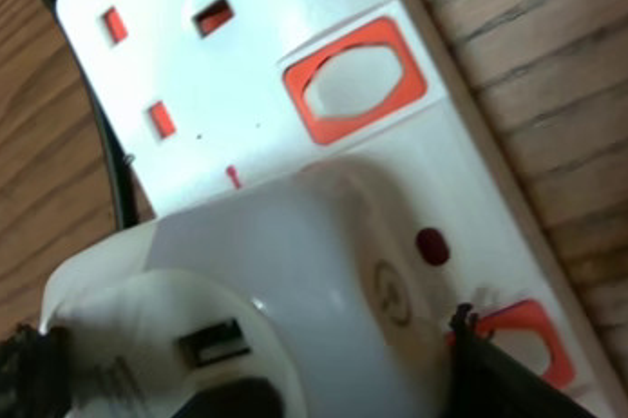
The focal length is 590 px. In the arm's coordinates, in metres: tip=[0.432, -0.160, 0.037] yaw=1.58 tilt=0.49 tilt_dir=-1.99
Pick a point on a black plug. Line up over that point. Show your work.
Black plug: at (207, 413)
Spot straight below the gripper: (261, 362)
Offset right in the picture ≈ 0.002 m
Offset up in the picture ≈ 0.006 m, ignoring height (the point only appears below the landing spot because of the viewpoint)
Picture right, in the arm's axes = (cos(yaw), sin(yaw)) = (cos(1.58), sin(1.58)) = (-0.009, 1.000)
Picture up, in the arm's axes = (-sin(yaw), cos(yaw)) = (-1.000, -0.009)
Move = offset right · picture right + offset up · picture up = 0.002 · (-0.009, 1.000) + 0.006 · (-1.000, -0.009) = (-0.006, 0.002) m
Goal = tip + move = (0.432, -0.160) + (-0.006, 0.002) = (0.426, -0.158) m
Distance to move = √((-0.006)² + 0.002²) = 0.006 m
Lined up before the move (within 0.02 m)? 0.006 < 0.02, so yes
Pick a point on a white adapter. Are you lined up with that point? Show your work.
White adapter: at (250, 313)
Spot straight below the gripper: (261, 362)
Offset right in the picture ≈ 0.004 m
Offset up in the picture ≈ 0.017 m
Picture right, in the arm's axes = (cos(yaw), sin(yaw)) = (cos(1.58), sin(1.58)) = (-0.009, 1.000)
Picture up, in the arm's axes = (-sin(yaw), cos(yaw)) = (-1.000, -0.009)
Move = offset right · picture right + offset up · picture up = 0.004 · (-0.009, 1.000) + 0.017 · (-1.000, -0.009) = (-0.017, 0.004) m
Goal = tip + move = (0.432, -0.160) + (-0.017, 0.004) = (0.415, -0.156) m
Distance to move = √((-0.017)² + 0.004²) = 0.017 m
Lined up (within 0.02 m)? 0.017 < 0.02, so yes
